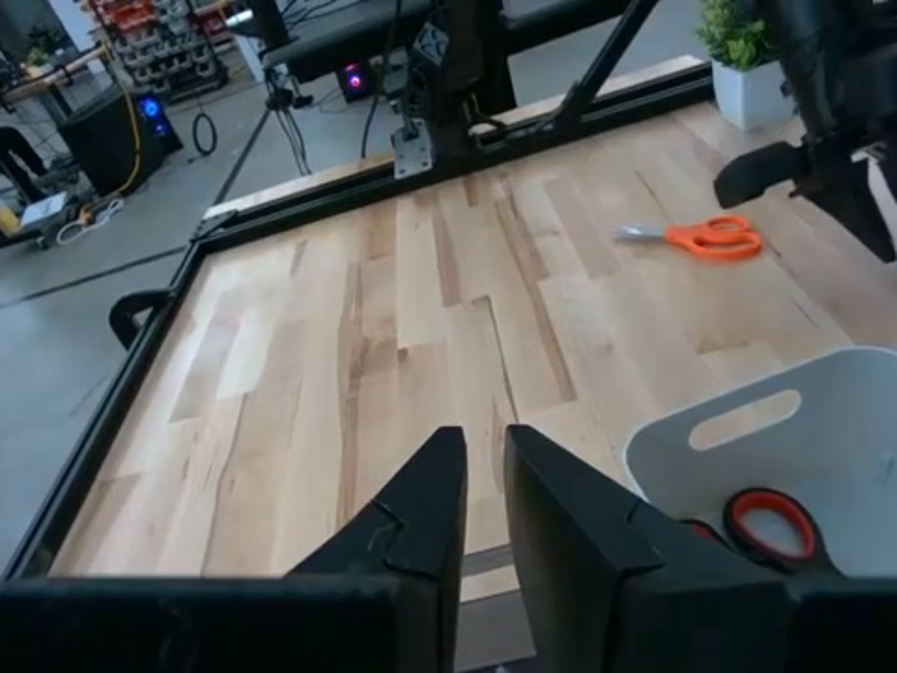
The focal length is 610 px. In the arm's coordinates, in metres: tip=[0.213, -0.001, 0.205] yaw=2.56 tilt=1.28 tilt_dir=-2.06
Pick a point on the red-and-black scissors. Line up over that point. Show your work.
Red-and-black scissors: pixel (750, 501)
Where the gripper would land: below the picture
Offset right in the picture ≈ 0.095 m
Offset up in the picture ≈ 0.119 m
Picture right, in the arm's axes = (cos(yaw), sin(yaw)) = (cos(2.56), sin(2.56)) = (-0.836, 0.549)
Picture up, in the arm's axes = (-sin(yaw), cos(yaw)) = (-0.549, -0.836)
Move = offset right · picture right + offset up · picture up = 0.095 · (-0.836, 0.549) + 0.119 · (-0.549, -0.836) = (-0.145, -0.047) m
Target = tip + move = (0.213, -0.001) + (-0.145, -0.047) = (0.068, -0.048) m
Length of the move = √((-0.145)² + (-0.047)²) = 0.152 m
Lined up before moving (within 0.02 m)? 0.152 ≥ 0.02, so no
